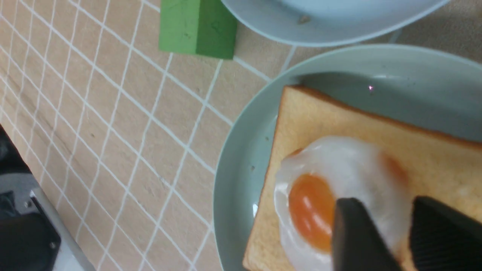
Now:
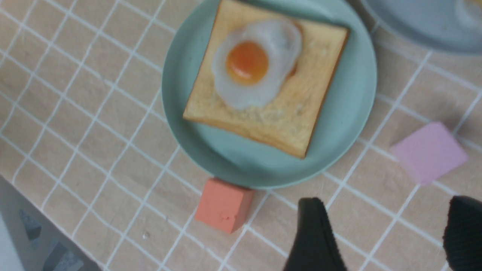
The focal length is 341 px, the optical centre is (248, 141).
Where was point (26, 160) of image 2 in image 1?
[105, 254]
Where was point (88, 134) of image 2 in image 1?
[153, 242]
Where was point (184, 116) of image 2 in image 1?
[245, 265]
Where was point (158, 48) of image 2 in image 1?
[214, 146]
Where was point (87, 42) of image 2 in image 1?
[141, 130]
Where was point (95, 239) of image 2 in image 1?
out of view
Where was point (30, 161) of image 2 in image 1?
[109, 257]
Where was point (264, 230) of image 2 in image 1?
out of view
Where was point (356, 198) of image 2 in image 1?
out of view
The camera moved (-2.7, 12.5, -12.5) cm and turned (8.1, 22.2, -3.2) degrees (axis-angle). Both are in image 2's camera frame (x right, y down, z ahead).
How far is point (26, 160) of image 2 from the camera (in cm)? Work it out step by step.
Match in image 1: (105, 254)
Lens distortion: small
Corrected for the turn = (105, 254) rotated by (-8.1, -22.2, 3.2) degrees = (-125, 343)
Parallax in y = 343 - 160 = 183 px
Pixels from centre = 343 - 141 = 202 px
Depth = (focal length · move down - pixels from centre · move ahead) / parallax = (341 · 12.5 - 202 · (-12.5)) / 183 = (4262.5 - (-2525)) / 183 = 6787.5 / 183 = 37.1 cm
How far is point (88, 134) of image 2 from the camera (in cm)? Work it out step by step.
Match in image 1: (153, 242)
Lens distortion: small
Corrected for the turn = (153, 242) rotated by (-8.1, -22.2, 3.2) degrees = (-39, 317)
Parallax in y = 317 - 134 = 183 px
Pixels from centre = 317 - 141 = 176 px
Depth = (focal length · move down - pixels from centre · move ahead) / parallax = (341 · 12.5 - 176 · (-12.5)) / 183 = (4262.5 - (-2200)) / 183 = 6462.5 / 183 = 35.3 cm
